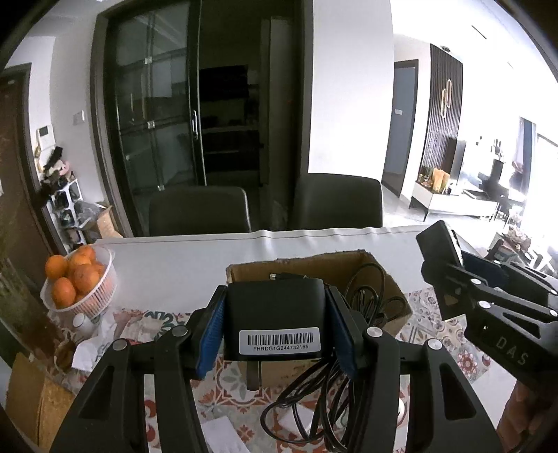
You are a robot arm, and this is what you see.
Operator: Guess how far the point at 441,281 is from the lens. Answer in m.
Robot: 0.10 meters
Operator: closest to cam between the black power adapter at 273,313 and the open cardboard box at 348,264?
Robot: the black power adapter
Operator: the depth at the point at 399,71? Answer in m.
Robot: 2.18 meters
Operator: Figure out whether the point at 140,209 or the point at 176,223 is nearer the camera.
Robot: the point at 176,223
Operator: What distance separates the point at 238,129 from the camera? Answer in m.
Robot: 2.79 meters
